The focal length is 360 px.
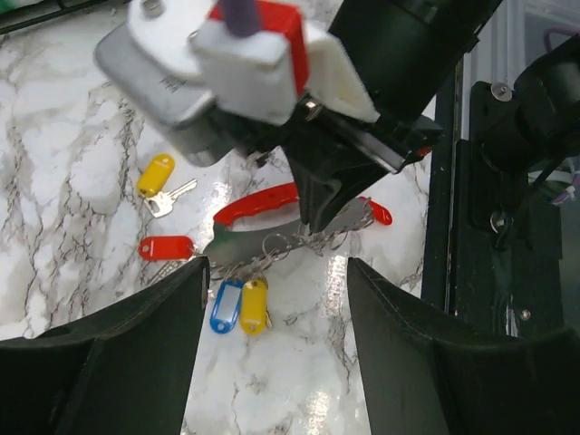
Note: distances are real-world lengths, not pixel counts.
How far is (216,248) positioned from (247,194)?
2.88 inches

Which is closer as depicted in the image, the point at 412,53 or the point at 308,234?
the point at 412,53

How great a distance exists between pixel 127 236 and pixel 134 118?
123 mm

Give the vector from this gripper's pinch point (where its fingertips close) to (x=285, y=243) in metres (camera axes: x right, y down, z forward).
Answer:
(0.001, -0.001, 0.140)

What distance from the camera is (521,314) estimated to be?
14.23 inches

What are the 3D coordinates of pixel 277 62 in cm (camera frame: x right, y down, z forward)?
(-0.3, -3.5, 7.8)

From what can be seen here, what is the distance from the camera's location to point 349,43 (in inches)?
5.53

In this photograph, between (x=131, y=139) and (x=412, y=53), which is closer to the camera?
(x=412, y=53)

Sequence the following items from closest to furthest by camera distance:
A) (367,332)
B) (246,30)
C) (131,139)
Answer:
(246,30) → (367,332) → (131,139)

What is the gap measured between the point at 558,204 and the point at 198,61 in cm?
47.3

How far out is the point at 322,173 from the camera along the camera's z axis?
0.436 feet

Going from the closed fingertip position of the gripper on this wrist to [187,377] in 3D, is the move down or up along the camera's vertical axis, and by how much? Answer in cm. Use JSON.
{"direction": "down", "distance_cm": 3.4}

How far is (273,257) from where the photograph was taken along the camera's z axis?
0.31m

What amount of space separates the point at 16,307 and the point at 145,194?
0.14 metres

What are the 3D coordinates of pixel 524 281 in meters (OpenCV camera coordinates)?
(0.246, 0.063, 0.374)

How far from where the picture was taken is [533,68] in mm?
318

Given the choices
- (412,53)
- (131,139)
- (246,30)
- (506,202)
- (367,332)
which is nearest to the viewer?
(246,30)

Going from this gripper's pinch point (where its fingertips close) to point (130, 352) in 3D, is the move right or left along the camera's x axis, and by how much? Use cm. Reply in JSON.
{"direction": "left", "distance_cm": 2.9}

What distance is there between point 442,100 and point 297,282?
296 millimetres

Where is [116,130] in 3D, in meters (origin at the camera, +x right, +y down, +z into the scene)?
(-0.174, -0.091, 0.349)

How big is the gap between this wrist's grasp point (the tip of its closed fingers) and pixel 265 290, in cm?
17.5

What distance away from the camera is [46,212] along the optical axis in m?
0.31

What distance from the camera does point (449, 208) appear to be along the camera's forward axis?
0.40m

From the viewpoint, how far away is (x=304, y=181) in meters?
0.20

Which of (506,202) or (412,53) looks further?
(506,202)

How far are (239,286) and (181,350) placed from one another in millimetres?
204

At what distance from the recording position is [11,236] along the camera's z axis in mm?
302
